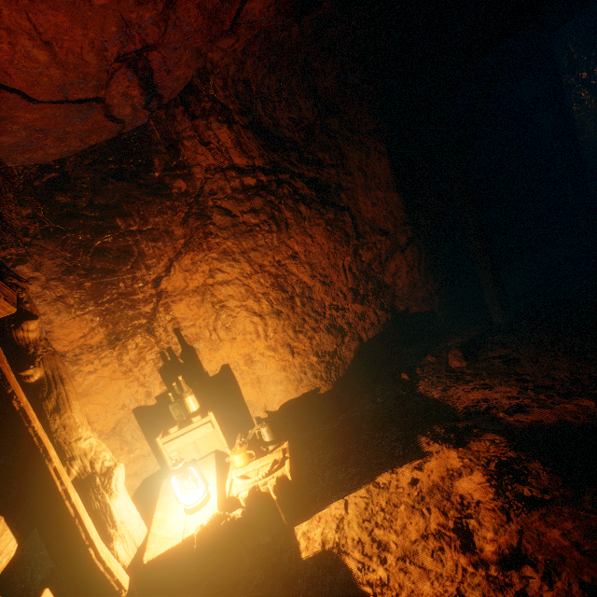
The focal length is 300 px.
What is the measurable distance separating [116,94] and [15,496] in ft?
11.6

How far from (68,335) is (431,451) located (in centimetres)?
425

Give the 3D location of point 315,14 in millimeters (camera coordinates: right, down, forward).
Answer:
(179, -2944, 3094)

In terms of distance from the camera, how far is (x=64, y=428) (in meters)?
2.26

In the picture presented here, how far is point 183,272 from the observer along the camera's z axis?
4.07m

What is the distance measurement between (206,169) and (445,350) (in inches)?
180

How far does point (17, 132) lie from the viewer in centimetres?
306

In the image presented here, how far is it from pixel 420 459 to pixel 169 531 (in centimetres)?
224

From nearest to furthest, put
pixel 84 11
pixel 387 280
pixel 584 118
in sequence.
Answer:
pixel 84 11 < pixel 387 280 < pixel 584 118

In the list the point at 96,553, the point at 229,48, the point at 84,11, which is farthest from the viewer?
the point at 229,48

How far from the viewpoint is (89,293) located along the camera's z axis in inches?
149

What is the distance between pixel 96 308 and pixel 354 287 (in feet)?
12.1

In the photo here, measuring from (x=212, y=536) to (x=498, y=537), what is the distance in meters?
1.98

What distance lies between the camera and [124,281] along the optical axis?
3.97m

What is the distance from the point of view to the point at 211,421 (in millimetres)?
3420

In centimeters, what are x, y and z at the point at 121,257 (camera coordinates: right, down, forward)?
(-236, -54, 398)

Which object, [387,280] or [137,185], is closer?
[137,185]

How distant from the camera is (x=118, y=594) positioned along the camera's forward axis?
6.71 ft

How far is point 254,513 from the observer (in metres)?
2.68

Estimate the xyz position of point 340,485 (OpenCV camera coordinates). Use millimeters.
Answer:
(403, 1817, 2900)

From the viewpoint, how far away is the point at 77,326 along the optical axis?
12.1 ft

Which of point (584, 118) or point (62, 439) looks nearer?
point (62, 439)

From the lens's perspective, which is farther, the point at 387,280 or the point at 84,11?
the point at 387,280
